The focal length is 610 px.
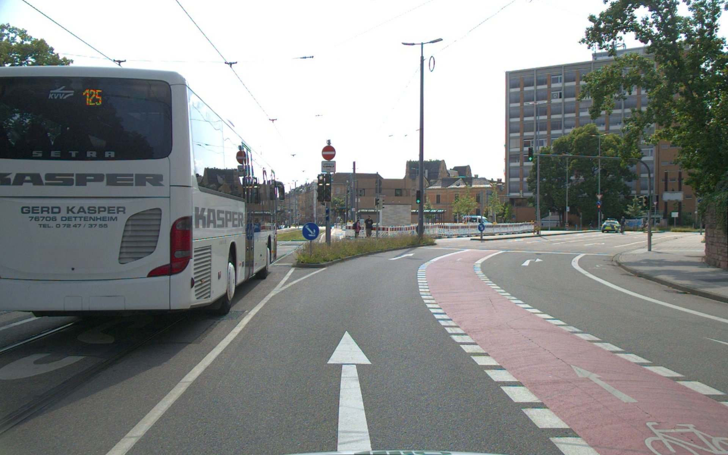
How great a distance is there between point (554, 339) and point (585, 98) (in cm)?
2751

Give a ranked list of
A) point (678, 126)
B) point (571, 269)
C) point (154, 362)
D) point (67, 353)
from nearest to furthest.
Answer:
point (154, 362) → point (67, 353) → point (571, 269) → point (678, 126)

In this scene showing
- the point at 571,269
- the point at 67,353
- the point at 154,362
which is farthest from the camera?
the point at 571,269

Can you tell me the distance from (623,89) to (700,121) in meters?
4.32

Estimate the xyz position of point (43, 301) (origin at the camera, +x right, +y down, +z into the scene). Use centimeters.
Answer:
(-365, 82, 685)

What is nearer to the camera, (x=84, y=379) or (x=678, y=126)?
(x=84, y=379)

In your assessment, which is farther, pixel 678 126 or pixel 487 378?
pixel 678 126

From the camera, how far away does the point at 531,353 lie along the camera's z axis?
7.40 meters

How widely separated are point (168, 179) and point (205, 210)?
76 cm

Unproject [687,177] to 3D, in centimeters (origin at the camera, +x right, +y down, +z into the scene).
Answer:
(1426, -200, 2746)

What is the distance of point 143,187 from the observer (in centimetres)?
696

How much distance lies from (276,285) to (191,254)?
784cm

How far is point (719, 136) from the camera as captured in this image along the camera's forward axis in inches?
1039

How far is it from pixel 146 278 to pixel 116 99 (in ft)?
8.95

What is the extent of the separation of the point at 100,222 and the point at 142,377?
6.10ft

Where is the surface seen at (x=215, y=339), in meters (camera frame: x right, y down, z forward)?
(-1.99, 1.42, 7.89)

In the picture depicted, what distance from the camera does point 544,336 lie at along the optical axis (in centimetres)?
863

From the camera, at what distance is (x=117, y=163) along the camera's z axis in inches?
272

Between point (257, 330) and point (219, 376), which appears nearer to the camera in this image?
point (219, 376)

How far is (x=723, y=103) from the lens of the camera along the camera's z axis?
89.1 ft

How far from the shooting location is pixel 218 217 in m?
8.74

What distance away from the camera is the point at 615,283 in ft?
57.6

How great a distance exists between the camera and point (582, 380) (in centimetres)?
612
